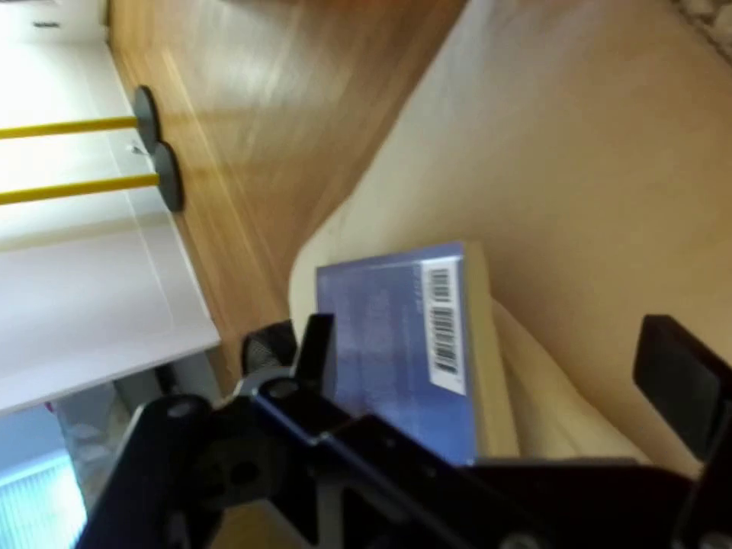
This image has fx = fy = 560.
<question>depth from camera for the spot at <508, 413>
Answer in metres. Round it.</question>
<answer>~0.20 metres</answer>
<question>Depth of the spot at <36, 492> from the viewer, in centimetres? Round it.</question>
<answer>~361 centimetres</answer>
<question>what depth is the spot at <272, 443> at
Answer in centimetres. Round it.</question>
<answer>~11 centimetres</answer>
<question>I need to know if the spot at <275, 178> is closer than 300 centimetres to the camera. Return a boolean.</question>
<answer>true</answer>
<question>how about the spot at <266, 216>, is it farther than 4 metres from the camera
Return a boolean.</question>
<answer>false</answer>
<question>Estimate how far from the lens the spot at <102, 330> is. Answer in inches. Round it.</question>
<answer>~107 inches</answer>
